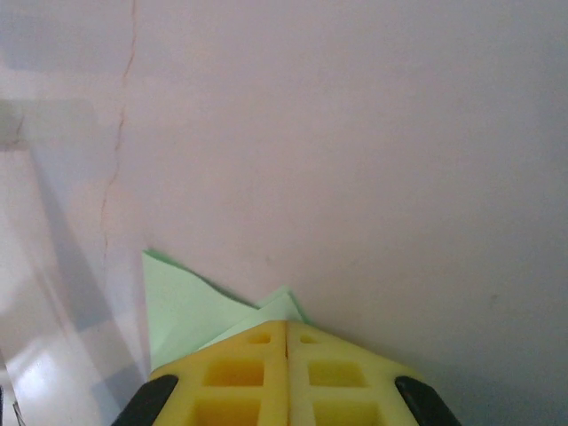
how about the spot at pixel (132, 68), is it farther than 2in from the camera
yes

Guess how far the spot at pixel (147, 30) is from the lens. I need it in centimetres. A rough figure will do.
roughly 10cm

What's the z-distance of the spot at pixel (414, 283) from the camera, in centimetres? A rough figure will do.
roughly 7cm

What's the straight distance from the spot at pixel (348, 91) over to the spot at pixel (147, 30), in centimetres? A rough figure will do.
roughly 7cm

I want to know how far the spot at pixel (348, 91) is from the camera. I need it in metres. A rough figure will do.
roughly 0.07m

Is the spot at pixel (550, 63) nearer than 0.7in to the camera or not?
no

